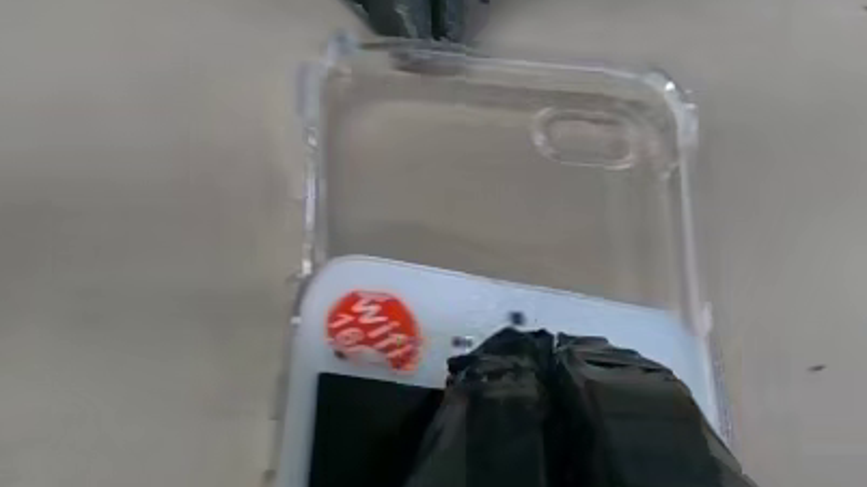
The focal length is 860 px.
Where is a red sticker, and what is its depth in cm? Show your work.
Pixel: (372, 328)
Edges: (326, 317), (419, 338)
Size in pixels = sqrt((419 - 326)^2 + (338 - 317)^2) = 95 px
Real size: about 1.1 cm
Depth = focal length * real size / size in pixels = 860 * 1.1 / 95 = 10.0 cm
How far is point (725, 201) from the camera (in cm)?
13.1
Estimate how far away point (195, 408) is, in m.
0.106
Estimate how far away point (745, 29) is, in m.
0.142
